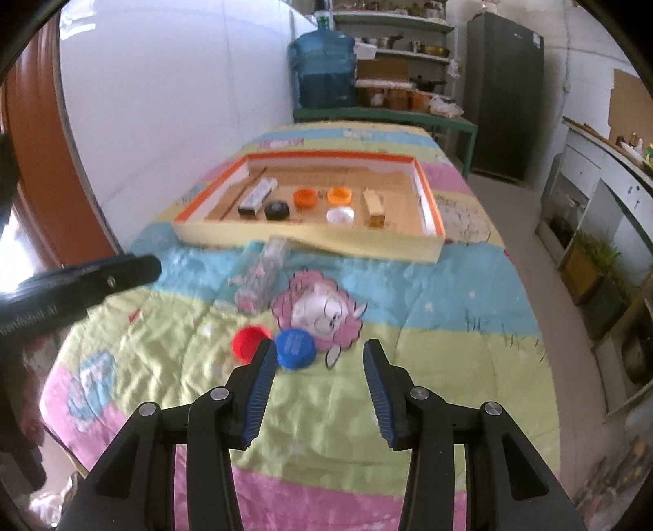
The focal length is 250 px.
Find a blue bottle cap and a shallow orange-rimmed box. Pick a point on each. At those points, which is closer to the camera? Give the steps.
Blue bottle cap: at (296, 345), depth ≈ 16.8 cm
Shallow orange-rimmed box: at (388, 179), depth ≈ 35.7 cm
Depths: 16.8 < 35.7
Answer: blue bottle cap
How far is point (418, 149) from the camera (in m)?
0.493
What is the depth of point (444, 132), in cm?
170.9
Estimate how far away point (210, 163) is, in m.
0.464
